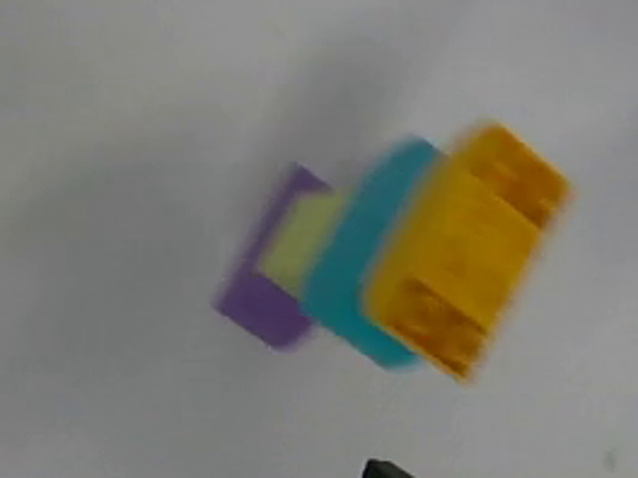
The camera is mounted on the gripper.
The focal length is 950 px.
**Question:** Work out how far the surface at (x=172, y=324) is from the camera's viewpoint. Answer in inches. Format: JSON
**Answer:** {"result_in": 13.3}

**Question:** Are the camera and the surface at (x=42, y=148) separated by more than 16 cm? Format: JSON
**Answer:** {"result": true}

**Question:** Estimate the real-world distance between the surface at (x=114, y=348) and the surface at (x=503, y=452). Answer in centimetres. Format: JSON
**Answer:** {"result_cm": 17.3}

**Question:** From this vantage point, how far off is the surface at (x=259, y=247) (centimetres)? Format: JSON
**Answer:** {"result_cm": 35.4}

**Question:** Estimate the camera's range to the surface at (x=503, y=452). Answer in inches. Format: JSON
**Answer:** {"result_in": 15.9}

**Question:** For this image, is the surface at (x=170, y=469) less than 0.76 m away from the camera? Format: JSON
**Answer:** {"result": true}

